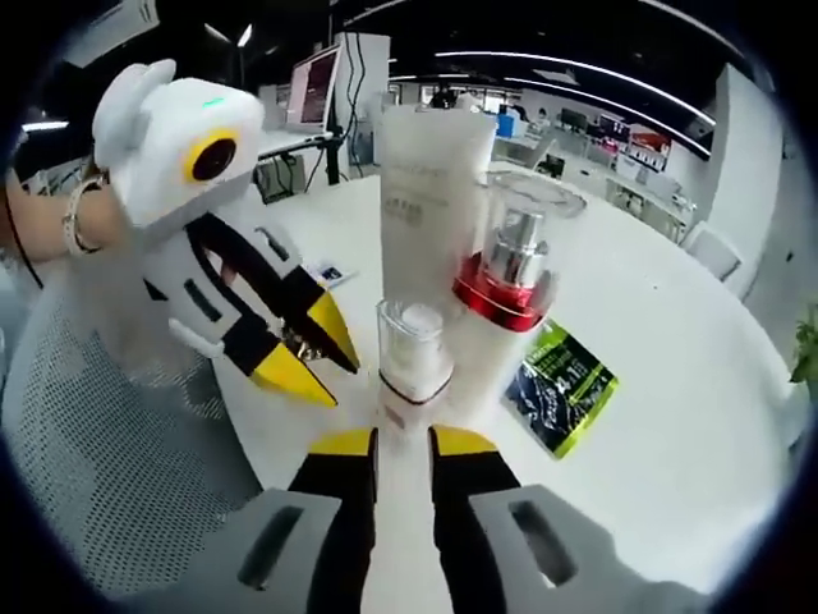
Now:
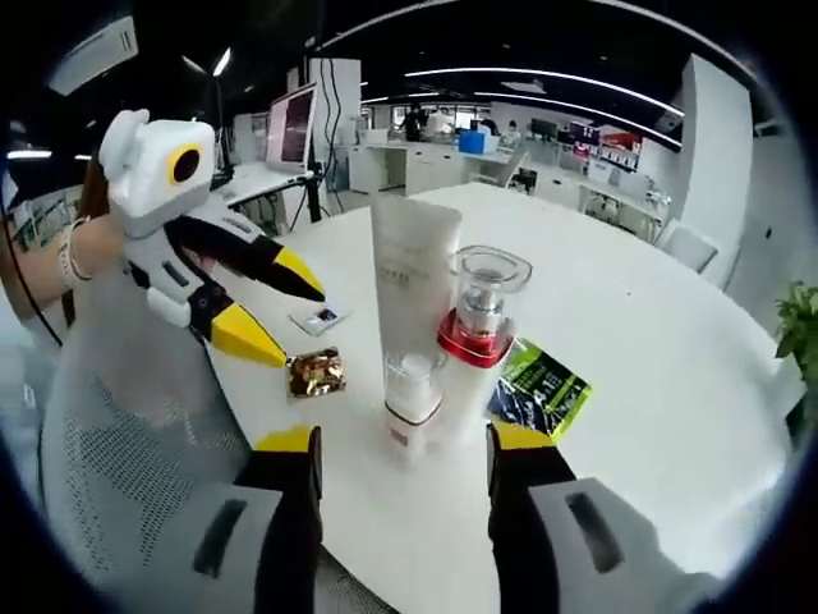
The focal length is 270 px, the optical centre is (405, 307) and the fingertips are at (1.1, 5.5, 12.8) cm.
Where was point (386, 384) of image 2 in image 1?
[382, 346]
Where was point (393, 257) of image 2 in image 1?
[402, 184]
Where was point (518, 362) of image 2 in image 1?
[542, 343]
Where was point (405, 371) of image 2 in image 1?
[406, 325]
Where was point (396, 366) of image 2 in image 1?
[396, 319]
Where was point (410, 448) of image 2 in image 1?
[407, 431]
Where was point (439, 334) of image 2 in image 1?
[456, 281]
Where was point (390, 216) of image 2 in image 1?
[403, 127]
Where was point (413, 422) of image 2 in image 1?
[413, 400]
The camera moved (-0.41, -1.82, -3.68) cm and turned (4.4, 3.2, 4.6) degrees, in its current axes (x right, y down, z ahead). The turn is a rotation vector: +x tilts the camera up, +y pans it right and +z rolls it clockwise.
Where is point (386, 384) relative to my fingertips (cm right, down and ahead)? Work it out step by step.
Same point in image 1: (382, 346)
Lens distortion: small
Corrected for the turn = (382, 346) rotated by (-4.4, -3.2, -4.6) degrees = (370, 370)
Disparity in x = 370 - 386 = -16 px
Pixels from centre = 370 - 405 = -35 px
Depth = (focal length * move right - pixels from centre * move ahead) / disparity = (270 * (-0.41) - (-35) * (-3.68)) / (-16) = (-110.7 - 128.8) / (-16) = -239.5 / (-16) = 15.0 cm
Right of the camera = (x - centre x) * depth / focal length = (386 - 405) * 15.0 / 270 = -1.1 cm
Down from the camera = (y - centre y) * depth / focal length = (384 - 307) * 15.0 / 270 = 4.3 cm
Offset = (right, down, depth) - fingertips = (-1.1, 4.3, 15.0) - (1.1, 5.5, 12.8) = (-2.2, -1.2, 2.2) cm
If I closed now, would that point be between the fingertips? no
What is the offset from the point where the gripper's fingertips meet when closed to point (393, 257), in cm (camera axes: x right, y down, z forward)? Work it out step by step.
Same point in image 1: (402, 184)
Lens distortion: too large to triangulate
Estimated depth ≈ 15.1 cm
Right of the camera = (x - centre x) * depth / focal length = (393 - 405) * 15.1 / 270 = -0.7 cm
Down from the camera = (y - centre y) * depth / focal length = (257 - 307) * 15.1 / 270 = -2.8 cm
Offset = (right, down, depth) - fingertips = (-0.7, -2.8, 15.1) - (1.1, 5.5, 12.8) = (-1.8, -8.3, 2.3) cm
If I closed now, would that point be between the fingertips? no
